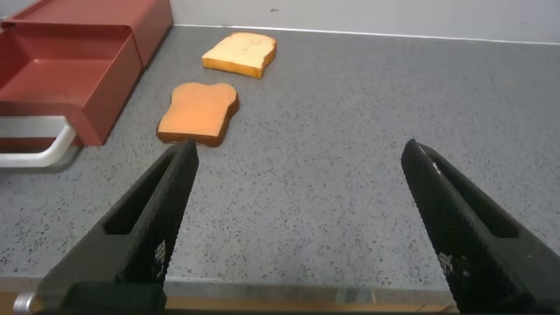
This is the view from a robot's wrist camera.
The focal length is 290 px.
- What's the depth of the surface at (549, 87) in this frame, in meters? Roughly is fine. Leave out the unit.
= 0.49
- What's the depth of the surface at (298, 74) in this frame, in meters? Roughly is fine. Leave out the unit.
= 0.49
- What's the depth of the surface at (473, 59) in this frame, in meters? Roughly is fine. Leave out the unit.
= 0.56
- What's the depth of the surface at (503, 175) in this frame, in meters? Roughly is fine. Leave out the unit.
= 0.34
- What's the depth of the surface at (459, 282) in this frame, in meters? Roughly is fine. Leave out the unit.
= 0.08
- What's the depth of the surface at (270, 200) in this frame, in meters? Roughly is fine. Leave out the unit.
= 0.31
